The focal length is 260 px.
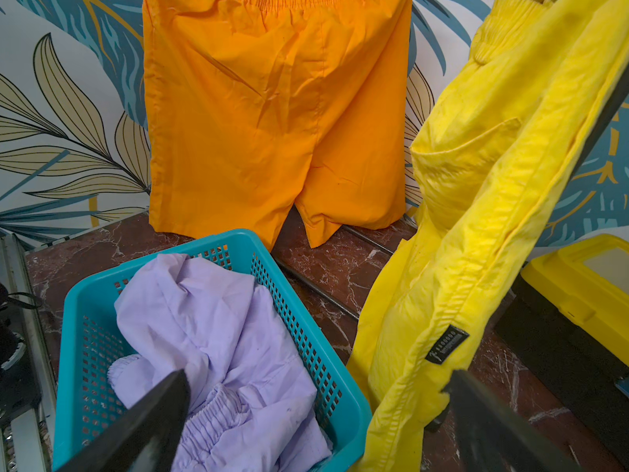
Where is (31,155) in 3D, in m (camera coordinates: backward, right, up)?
(-0.532, -0.566, 0.150)

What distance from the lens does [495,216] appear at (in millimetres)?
145

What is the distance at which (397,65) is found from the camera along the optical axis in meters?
0.460

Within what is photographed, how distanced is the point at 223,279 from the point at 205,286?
0.030m

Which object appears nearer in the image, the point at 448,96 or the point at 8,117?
the point at 448,96

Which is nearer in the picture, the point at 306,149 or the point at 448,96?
the point at 448,96

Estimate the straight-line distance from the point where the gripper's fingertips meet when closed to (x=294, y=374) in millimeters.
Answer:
257

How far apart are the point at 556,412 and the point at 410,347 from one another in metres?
0.364

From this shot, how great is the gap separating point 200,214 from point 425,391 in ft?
1.721

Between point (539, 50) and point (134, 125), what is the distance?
752 mm

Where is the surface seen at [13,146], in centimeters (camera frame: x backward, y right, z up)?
(-51.0, -57.8, 15.9)

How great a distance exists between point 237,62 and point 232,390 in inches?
16.84

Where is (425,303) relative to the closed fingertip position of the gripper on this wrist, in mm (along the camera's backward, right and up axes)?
(-98, 80, 3)

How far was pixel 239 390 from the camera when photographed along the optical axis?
0.329 meters

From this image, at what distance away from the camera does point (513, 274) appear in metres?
0.160

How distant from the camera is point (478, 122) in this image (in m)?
0.172

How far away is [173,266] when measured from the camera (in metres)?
0.372

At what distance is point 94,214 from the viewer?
2.157ft

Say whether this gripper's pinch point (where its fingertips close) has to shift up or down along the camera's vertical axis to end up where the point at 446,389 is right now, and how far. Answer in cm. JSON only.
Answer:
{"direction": "down", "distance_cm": 6.3}

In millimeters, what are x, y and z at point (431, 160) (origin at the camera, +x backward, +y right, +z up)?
(-227, 101, 61)

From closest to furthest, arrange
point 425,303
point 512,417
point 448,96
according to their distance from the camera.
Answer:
point 512,417, point 425,303, point 448,96

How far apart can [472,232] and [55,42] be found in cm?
73.2

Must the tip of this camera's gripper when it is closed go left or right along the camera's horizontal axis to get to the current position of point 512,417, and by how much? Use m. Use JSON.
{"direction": "right", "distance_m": 0.051}

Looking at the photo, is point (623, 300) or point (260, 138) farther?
point (260, 138)

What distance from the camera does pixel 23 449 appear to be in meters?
0.315

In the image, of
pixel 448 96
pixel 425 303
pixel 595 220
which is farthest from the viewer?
pixel 595 220

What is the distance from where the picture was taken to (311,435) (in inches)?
10.86
